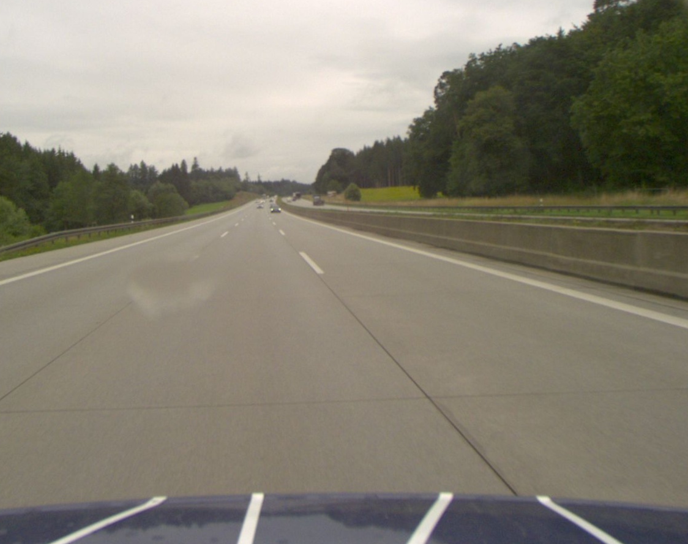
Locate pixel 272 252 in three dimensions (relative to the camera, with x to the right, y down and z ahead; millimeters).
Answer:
(-2776, -738, 19828)

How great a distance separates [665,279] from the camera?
382 inches

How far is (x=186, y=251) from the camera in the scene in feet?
69.2

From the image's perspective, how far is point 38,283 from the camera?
12.7 meters

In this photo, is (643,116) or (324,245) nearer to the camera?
(324,245)

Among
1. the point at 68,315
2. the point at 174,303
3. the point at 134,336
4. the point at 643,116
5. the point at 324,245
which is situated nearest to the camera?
the point at 134,336

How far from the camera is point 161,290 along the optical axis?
11231mm

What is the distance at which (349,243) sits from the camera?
75.7 feet

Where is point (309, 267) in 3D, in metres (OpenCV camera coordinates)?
(-1.07, -0.15, 14.87)

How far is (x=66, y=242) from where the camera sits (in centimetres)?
2717

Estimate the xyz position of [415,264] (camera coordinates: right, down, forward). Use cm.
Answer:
(169, -25, 1517)

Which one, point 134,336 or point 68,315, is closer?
point 134,336

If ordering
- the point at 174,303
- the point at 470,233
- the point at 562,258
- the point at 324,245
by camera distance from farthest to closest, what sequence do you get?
the point at 324,245 → the point at 470,233 → the point at 562,258 → the point at 174,303

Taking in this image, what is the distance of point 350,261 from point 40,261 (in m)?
11.0

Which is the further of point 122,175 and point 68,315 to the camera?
point 122,175

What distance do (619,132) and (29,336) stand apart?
167 ft

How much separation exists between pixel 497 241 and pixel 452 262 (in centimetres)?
145

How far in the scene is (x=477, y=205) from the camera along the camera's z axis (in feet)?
213

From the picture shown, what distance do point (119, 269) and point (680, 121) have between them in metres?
48.6

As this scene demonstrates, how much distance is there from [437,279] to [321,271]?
2.97 metres

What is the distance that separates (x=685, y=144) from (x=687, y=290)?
1896 inches

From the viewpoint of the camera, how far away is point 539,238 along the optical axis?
13.6 meters

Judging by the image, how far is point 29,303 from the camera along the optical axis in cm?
994
